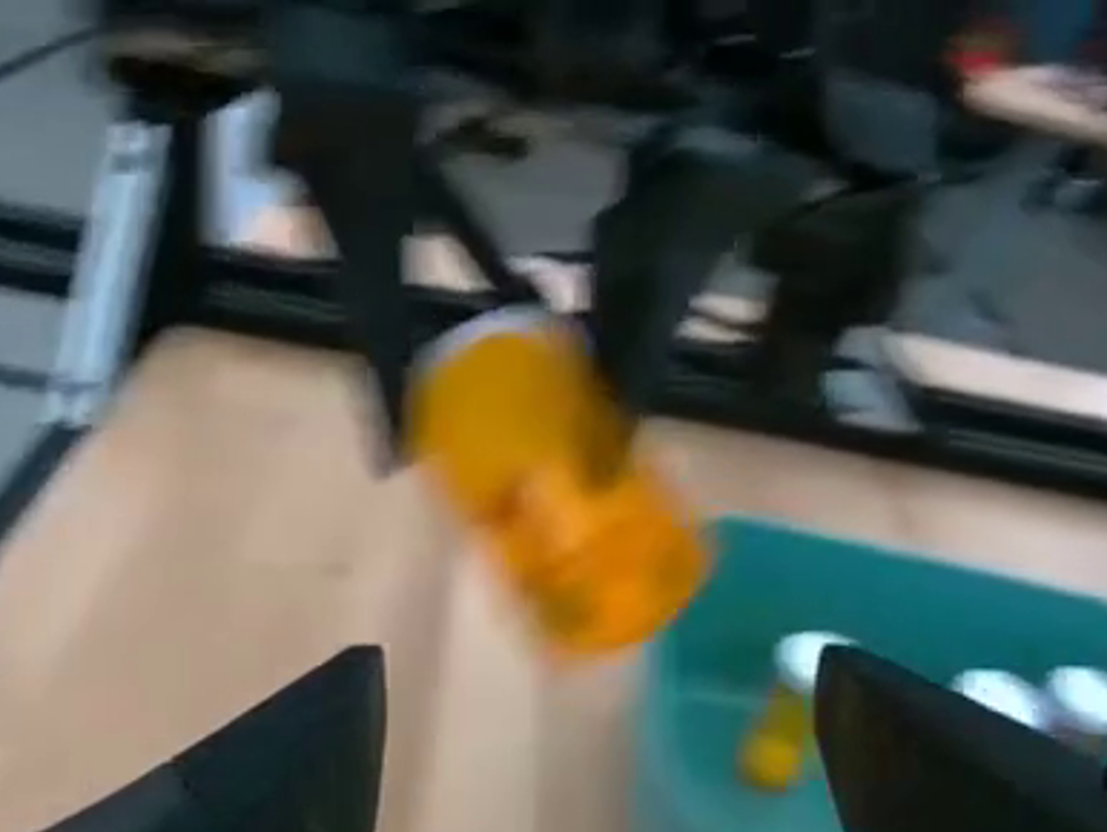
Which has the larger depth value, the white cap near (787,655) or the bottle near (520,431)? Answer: The white cap.
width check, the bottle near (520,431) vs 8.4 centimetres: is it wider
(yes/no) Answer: No.
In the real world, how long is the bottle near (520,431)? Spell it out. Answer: Seven centimetres.
